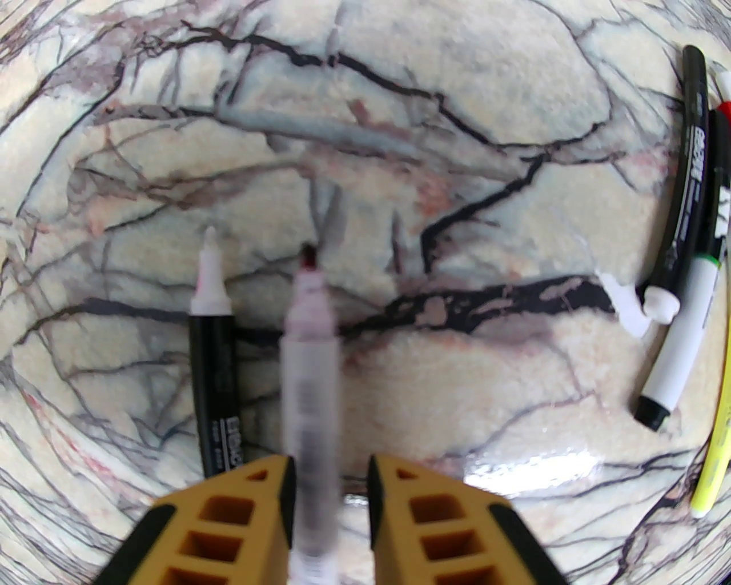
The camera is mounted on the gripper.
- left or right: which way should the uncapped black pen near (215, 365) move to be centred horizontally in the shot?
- Right
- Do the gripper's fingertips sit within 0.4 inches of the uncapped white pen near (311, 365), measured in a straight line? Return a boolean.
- False
